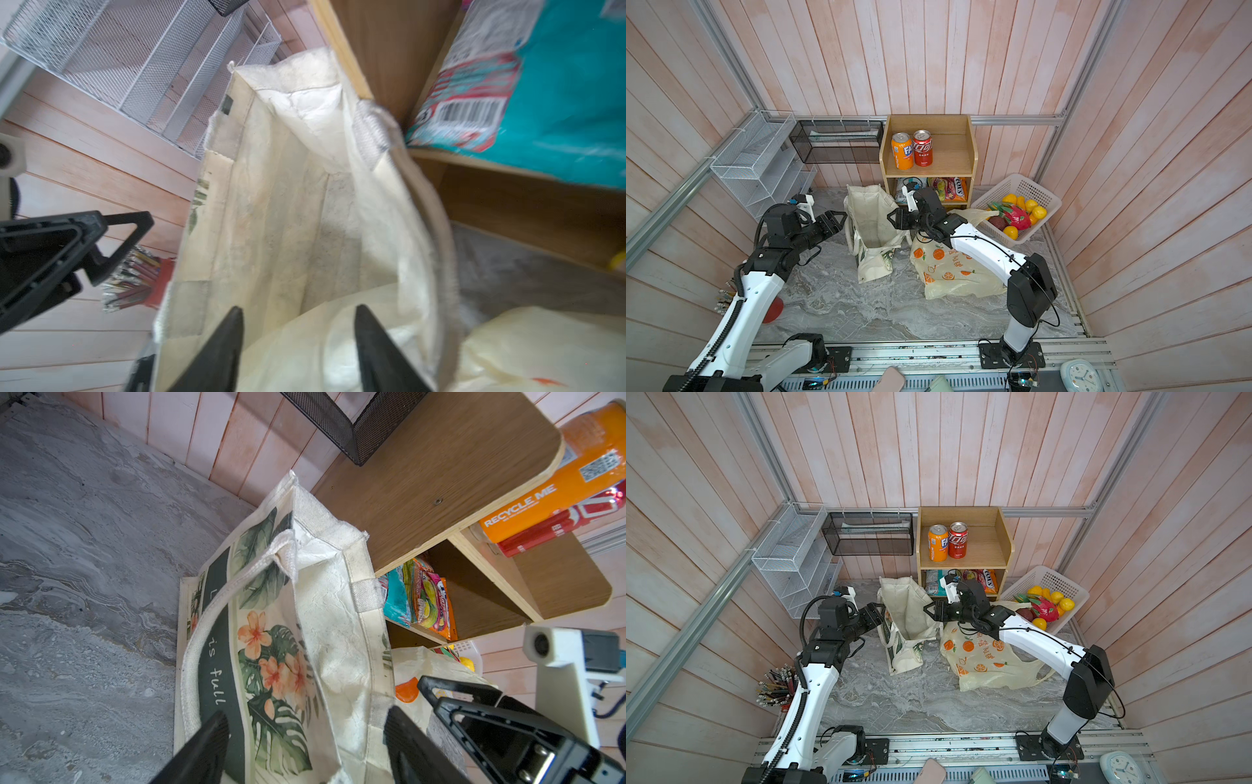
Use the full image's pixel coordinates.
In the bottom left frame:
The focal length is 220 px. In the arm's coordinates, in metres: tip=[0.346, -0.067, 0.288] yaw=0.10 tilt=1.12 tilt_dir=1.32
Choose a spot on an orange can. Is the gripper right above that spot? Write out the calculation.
Orange can: at (558, 490)
Where the gripper would land: (183, 732)
Gap right in the image ≈ 0.189 m
Gap up in the image ≈ 0.163 m
Image right, in the arm's axes = (cos(yaw), sin(yaw)) = (cos(0.10), sin(0.10)) = (0.995, 0.100)
Image up, in the arm's axes = (-sin(yaw), cos(yaw)) = (-0.100, 0.995)
Move = gap right × image right + gap up × image up = 0.189 × (0.995, 0.100) + 0.163 × (-0.100, 0.995) = (0.172, 0.181) m
Goal = tip + move = (0.346, -0.067) + (0.172, 0.181) = (0.518, 0.114) m
Length of the move = √(0.172² + 0.181²) = 0.250 m
Lined up (within 0.02 m)? 0.250 ≥ 0.02, so no
